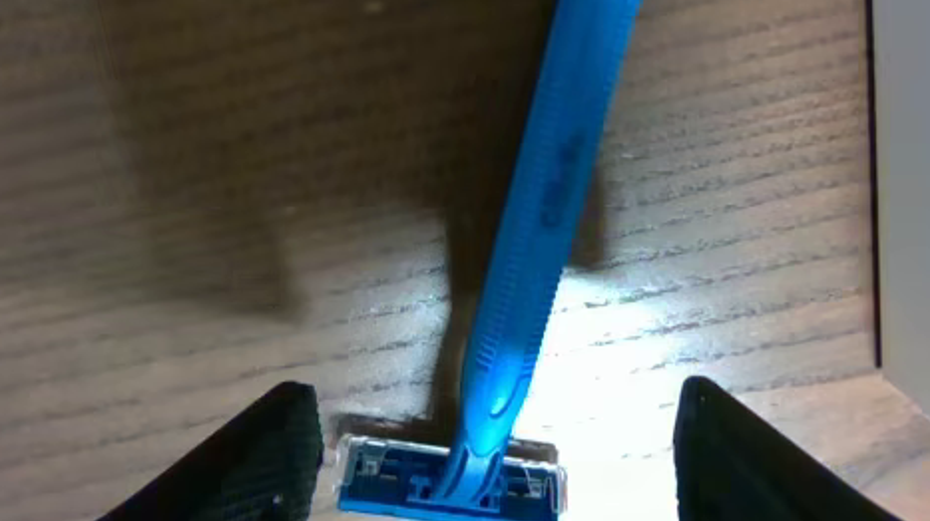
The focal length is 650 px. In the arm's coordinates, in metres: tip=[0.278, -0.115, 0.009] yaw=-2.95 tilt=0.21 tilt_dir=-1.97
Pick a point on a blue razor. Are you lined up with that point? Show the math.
Blue razor: pixel (461, 484)
Spot straight below the gripper: (470, 392)
Error right in the image: about -0.002 m
Error up in the image: about -0.019 m
Image right, in the arm's axes = (cos(yaw), sin(yaw)) = (cos(-2.95), sin(-2.95)) = (-0.982, -0.190)
Image up, in the arm's axes = (-sin(yaw), cos(yaw)) = (0.190, -0.982)
Move = error right * image right + error up * image up = -0.002 * (-0.982, -0.190) + (-0.019) * (0.190, -0.982) = (-0.002, 0.019) m
New position = tip + move = (0.278, -0.115) + (-0.002, 0.019) = (0.276, -0.096) m
Distance to move = sqrt((-0.002)^2 + 0.019^2) = 0.019 m
Lined up (within 0.02 m)? 0.019 < 0.02, so yes
